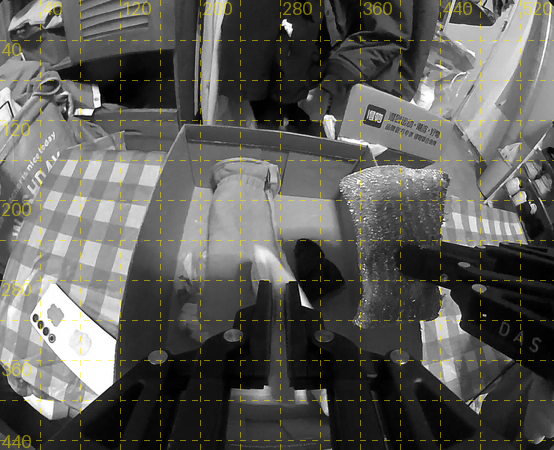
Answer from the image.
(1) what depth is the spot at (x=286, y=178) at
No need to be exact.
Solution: 0.32 m
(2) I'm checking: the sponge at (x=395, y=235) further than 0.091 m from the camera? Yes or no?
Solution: yes
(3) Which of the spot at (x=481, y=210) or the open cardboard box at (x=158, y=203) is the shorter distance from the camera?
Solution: the open cardboard box at (x=158, y=203)
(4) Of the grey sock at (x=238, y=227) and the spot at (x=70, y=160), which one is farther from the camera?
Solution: the spot at (x=70, y=160)
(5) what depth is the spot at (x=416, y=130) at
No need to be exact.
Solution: 0.53 m
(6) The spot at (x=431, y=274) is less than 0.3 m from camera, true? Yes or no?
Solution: yes
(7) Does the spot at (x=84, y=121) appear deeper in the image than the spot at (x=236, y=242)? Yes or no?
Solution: yes
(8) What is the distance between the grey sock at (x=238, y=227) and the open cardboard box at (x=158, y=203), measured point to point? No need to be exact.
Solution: 0.08 m
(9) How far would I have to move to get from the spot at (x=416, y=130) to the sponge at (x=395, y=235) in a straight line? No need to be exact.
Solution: 0.55 m
